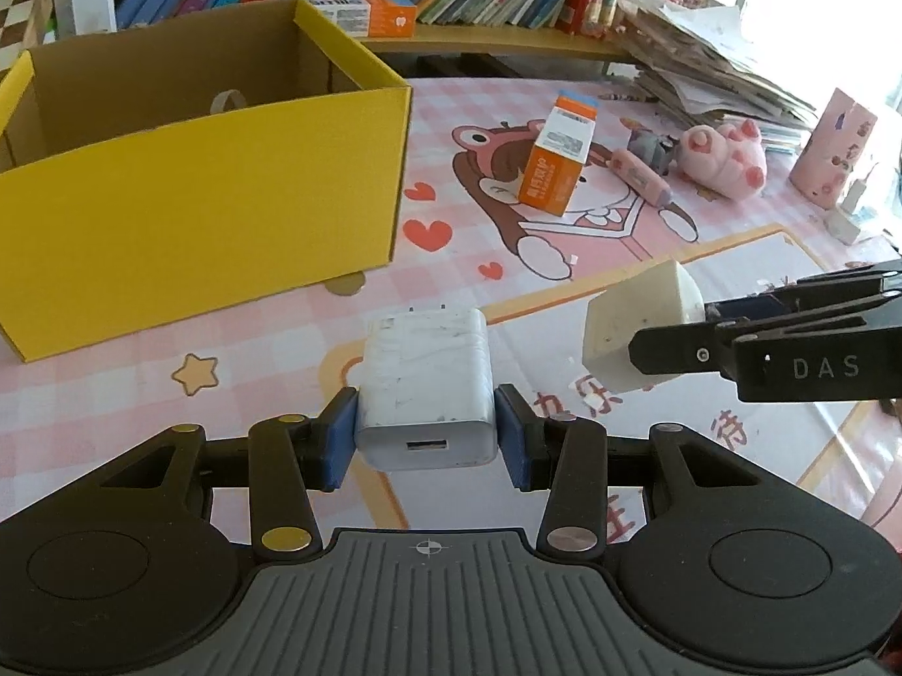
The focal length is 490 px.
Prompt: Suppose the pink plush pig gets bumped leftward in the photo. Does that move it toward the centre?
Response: yes

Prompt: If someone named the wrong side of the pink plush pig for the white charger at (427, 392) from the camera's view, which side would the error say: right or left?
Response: right

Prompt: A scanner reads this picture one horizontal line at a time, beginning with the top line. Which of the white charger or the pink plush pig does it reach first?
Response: the pink plush pig

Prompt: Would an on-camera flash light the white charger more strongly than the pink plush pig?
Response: yes

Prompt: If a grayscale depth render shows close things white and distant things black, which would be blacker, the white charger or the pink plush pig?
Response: the pink plush pig

